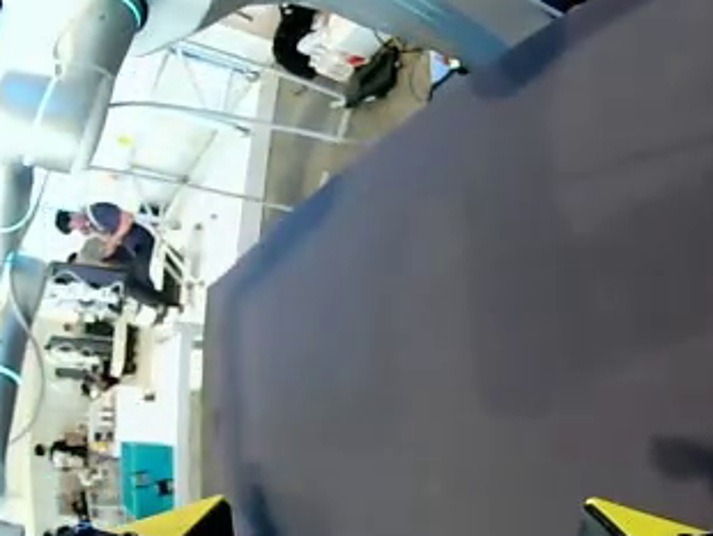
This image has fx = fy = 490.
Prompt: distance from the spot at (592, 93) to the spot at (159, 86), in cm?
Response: The distance is about 358.2 centimeters.

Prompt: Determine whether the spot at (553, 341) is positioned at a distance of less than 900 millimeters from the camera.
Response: Yes.

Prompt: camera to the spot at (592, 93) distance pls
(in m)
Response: The spot at (592, 93) sits about 0.401 meters away.

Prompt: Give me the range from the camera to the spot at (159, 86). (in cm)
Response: 329.9 centimeters, roughly.

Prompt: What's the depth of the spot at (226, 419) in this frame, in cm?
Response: 102.0 centimeters, roughly.

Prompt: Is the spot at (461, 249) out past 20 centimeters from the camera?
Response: Yes.

